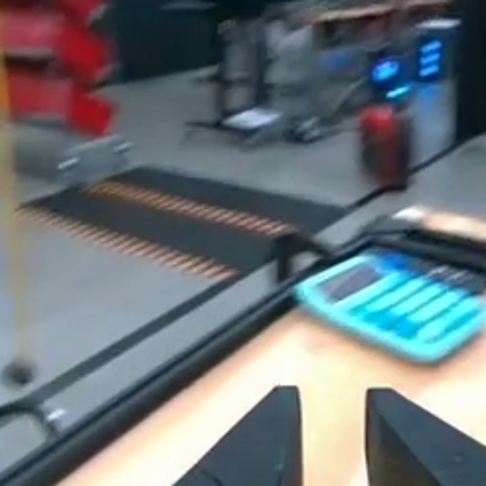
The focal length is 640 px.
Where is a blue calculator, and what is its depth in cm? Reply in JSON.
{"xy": [390, 301], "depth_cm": 59.0}
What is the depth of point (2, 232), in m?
3.06
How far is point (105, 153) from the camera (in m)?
3.94
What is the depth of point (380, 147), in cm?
363.3
